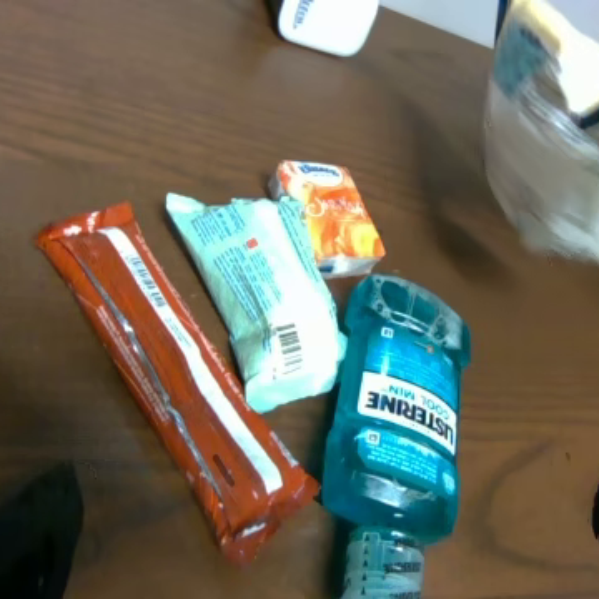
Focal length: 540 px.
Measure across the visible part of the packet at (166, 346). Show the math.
Physical size ≈ 17.5 cm
Opposite edges: (86, 213), (276, 528)
Size in the image = √((276 - 86)² + (528 - 213)²) = 368 px
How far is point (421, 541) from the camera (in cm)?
23.7
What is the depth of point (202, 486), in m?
0.225
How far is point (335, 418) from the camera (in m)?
0.254
